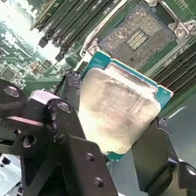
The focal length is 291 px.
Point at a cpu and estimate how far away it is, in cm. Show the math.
Pixel: (120, 112)
Edges: (79, 87), (146, 128)
Size in the image = sqrt((146 - 79)^2 + (128 - 87)^2) = 79 px
Physical size: about 4.1 cm
Depth = focal length * physical size / size in the image = 291 * 4.1 / 79 = 15.1 cm
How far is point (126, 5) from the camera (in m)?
0.268
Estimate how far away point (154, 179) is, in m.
0.127
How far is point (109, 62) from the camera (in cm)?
14.4
